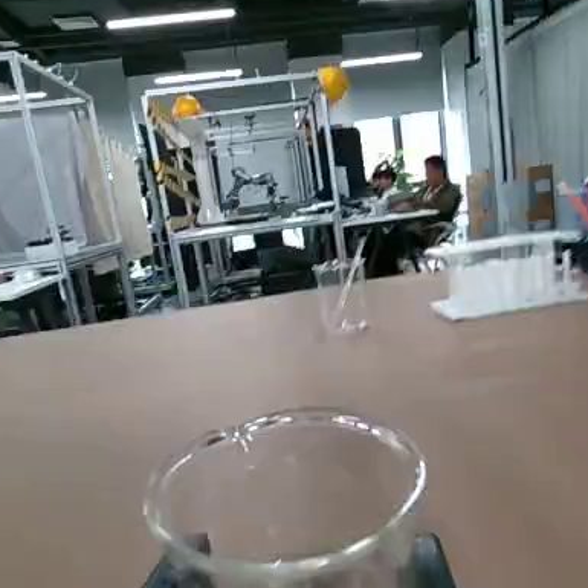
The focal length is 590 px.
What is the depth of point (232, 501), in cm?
15.7
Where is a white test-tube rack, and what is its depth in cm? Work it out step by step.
Pixel: (506, 274)
Opposite edges: (449, 283), (571, 263)
Size in pixels = sqrt((571 - 449)^2 + (283 - 263)^2) = 124 px
Actual size ≈ 18.2 cm
Distance = focal length * actual size / size in pixels = 590 * 18.2 / 124 = 86.6 cm
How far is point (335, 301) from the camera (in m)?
0.883
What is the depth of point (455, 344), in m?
0.737
